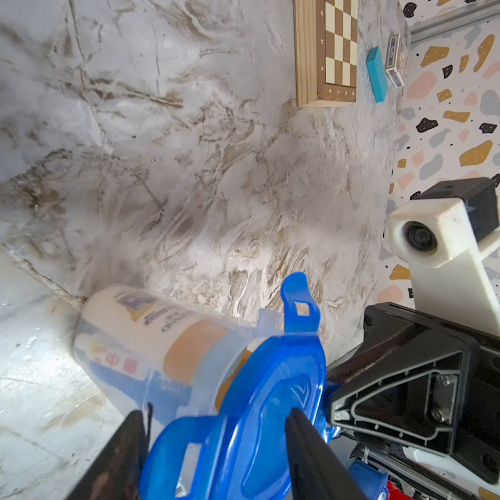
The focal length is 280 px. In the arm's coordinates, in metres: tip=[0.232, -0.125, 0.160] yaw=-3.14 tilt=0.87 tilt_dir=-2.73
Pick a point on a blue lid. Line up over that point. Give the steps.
Blue lid: at (243, 468)
Spot straight below the gripper: (220, 423)
Offset right in the picture: about 0.009 m
Offset up in the picture: about -0.020 m
Picture right, in the arm's axes = (cos(yaw), sin(yaw)) = (cos(-3.14), sin(-3.14)) = (-1.000, -0.002)
Picture up, in the arm's axes = (-sin(yaw), cos(yaw)) = (0.002, -1.000)
Move = offset right * picture right + offset up * picture up = 0.009 * (-1.000, -0.002) + (-0.020) * (0.002, -1.000) = (-0.009, 0.020) m
Target = tip + move = (0.232, -0.125) + (-0.009, 0.020) = (0.223, -0.105) m
Distance to move = sqrt((-0.009)^2 + 0.020^2) = 0.022 m
Lined up before the move (within 0.02 m)? 0.022 >= 0.02, so no
